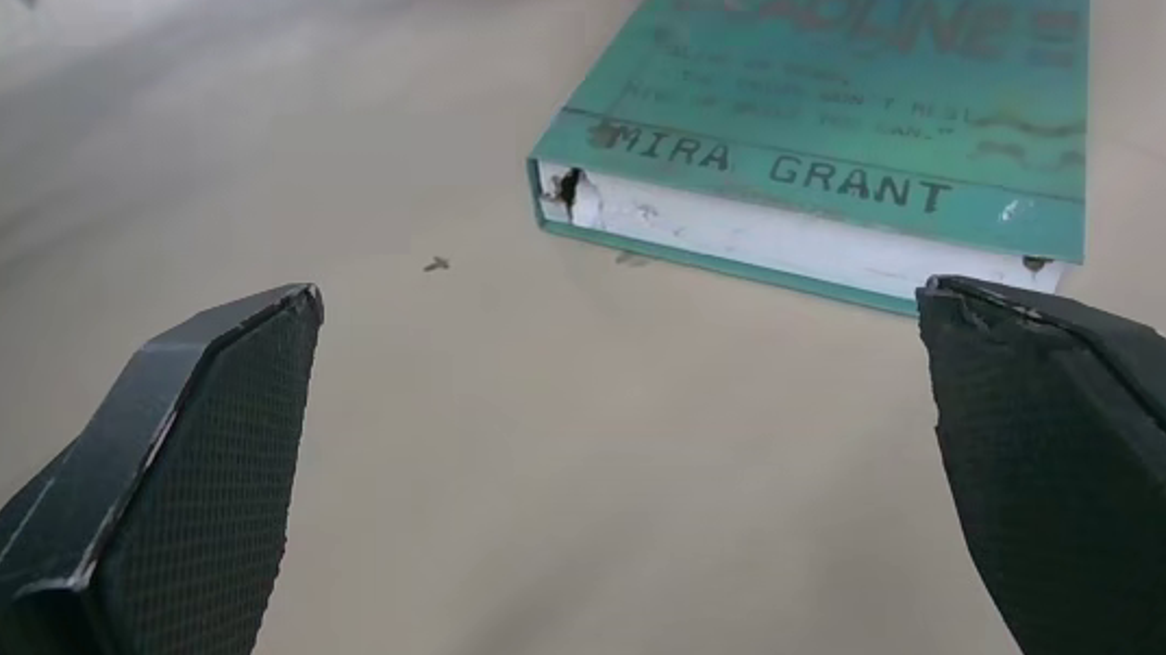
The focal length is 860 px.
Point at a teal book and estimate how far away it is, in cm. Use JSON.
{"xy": [838, 109], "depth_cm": 28.2}
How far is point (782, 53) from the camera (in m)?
0.311
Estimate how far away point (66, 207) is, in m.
0.345
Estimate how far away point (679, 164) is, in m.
0.271
